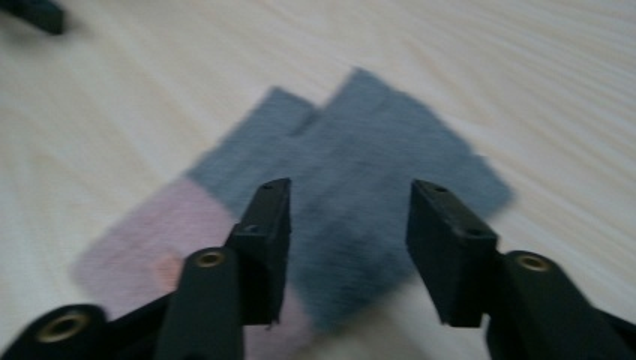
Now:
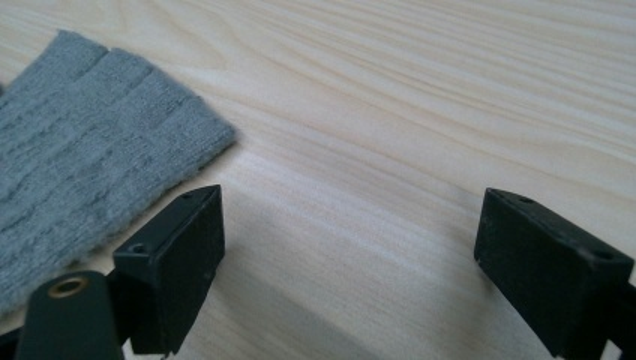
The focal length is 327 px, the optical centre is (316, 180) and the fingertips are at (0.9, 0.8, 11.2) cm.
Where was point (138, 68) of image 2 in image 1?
[424, 115]
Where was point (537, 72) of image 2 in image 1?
out of view
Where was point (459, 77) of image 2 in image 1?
out of view
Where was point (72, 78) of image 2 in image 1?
[371, 114]
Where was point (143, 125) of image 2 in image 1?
[437, 171]
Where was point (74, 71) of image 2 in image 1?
[371, 107]
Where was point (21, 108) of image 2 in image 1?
[338, 135]
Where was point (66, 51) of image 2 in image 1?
[362, 88]
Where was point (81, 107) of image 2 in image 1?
[385, 143]
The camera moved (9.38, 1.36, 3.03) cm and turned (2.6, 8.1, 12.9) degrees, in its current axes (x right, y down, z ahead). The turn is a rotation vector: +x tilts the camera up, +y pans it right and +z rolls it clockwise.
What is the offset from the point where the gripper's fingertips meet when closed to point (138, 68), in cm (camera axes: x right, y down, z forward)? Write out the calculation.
Same point in image 1: (424, 115)
Lens distortion: small
Without the rotation = (424, 115) rotated by (-2.6, -8.1, -12.9) degrees = (360, 116)
Disparity in x = 360 − 138 = 222 px
Pixels from centre = 360 − 316 = 44 px
Depth = (focal length × move right − pixels from centre × move ahead) ÷ disparity = (327 × 9.38 − 44 × 3.03) ÷ 222 = (3067.26 − 133.32) ÷ 222 = 2933.94 ÷ 222 = 13.2 cm
Right of the camera = (x − centre x) × depth ÷ focal length = (138 − 316) × 13.2 ÷ 327 = -7.2 cm
Down from the camera = (y − centre y) × depth ÷ focal length = (68 − 180) × 13.2 ÷ 327 = -4.5 cm
Offset = (right, down, depth) − fingertips = (-7.2, -4.5, 13.2) − (0.9, 0.8, 11.2) = (-8.1, -5.3, 2.0) cm
Between the fingers? no
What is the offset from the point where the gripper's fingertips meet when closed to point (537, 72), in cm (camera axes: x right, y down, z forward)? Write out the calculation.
Same point in image 1: out of view, so can't triangulate
Depth ≈ 14.0 cm
Right of the camera ≈ 9.6 cm
Down from the camera ≈ -4.7 cm
Offset = (right, down, depth) − fingertips = (9.6, -4.7, 14.0) − (0.9, 0.8, 11.2) = (8.7, -5.5, 2.8) cm
Between the fingers? no
